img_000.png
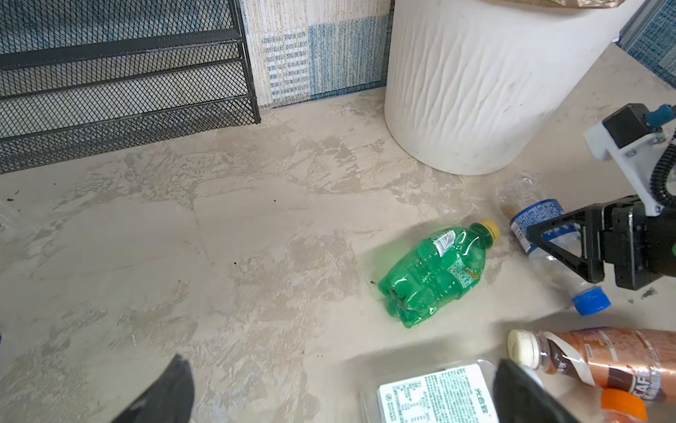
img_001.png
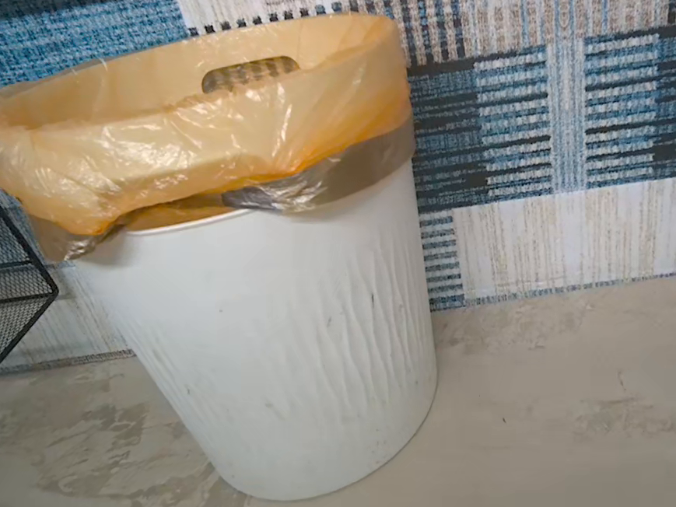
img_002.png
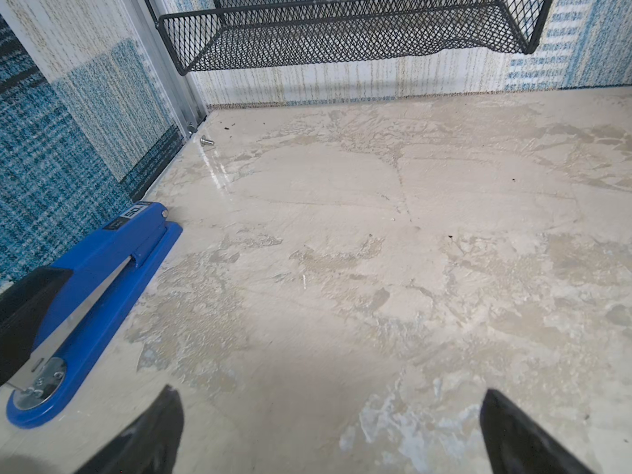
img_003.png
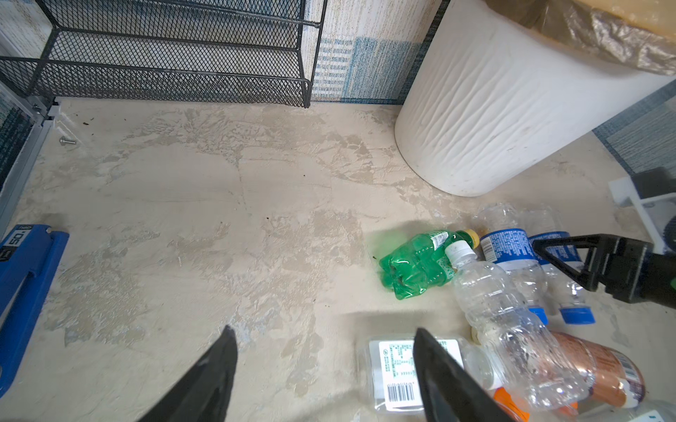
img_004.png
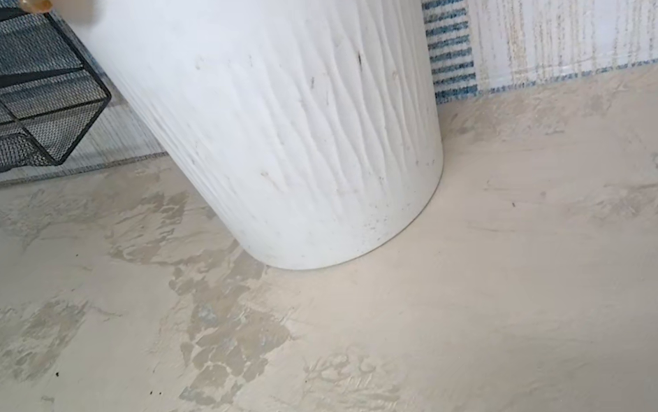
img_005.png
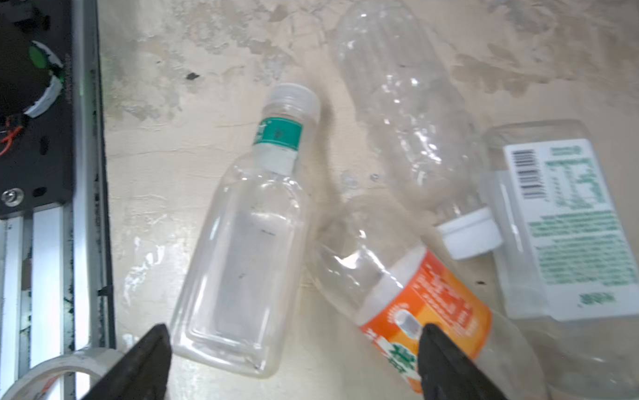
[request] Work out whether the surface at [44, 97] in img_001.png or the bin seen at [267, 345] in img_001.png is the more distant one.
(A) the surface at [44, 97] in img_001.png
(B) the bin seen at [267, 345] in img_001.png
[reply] (A)
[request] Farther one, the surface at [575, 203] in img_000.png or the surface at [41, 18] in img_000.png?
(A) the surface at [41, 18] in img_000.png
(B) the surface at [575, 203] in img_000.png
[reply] (B)
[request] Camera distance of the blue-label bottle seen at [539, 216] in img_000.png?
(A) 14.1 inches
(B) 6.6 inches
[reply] (A)
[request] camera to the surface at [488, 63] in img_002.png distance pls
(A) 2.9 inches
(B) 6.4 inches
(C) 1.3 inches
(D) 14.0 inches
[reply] (D)
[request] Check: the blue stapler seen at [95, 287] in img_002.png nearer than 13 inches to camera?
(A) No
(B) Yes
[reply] (B)
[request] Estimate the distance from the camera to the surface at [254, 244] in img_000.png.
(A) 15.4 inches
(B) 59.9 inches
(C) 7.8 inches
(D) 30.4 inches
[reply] (A)
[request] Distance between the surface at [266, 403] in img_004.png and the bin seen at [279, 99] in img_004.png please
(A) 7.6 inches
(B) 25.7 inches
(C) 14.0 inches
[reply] (A)
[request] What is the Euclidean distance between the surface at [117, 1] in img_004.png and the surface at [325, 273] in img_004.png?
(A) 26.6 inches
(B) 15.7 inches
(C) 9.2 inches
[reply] (C)
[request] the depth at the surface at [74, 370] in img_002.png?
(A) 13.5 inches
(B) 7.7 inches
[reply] (B)
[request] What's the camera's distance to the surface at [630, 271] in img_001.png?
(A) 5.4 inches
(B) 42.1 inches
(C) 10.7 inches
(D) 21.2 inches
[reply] (D)
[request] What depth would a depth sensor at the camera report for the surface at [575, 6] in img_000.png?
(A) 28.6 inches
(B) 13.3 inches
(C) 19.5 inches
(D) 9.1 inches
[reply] (D)
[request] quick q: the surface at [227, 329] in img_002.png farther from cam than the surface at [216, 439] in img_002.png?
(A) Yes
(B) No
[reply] (A)
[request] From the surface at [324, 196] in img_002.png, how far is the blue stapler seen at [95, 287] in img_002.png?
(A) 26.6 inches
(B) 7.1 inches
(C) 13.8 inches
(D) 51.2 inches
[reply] (B)
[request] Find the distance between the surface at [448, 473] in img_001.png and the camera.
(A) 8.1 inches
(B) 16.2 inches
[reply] (B)
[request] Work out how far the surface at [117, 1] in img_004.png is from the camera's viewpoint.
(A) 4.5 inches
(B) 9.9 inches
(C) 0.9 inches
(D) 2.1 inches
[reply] (B)
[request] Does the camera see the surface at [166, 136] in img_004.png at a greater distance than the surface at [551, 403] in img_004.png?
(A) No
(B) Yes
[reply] (B)
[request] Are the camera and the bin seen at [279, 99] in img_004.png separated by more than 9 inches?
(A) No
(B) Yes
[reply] (B)
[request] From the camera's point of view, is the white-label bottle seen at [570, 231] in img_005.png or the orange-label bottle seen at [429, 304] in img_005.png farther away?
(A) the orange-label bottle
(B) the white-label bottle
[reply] (B)
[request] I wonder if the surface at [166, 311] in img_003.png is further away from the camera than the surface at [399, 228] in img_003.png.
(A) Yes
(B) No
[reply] (B)
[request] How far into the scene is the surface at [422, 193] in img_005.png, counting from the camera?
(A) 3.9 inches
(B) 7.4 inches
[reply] (B)
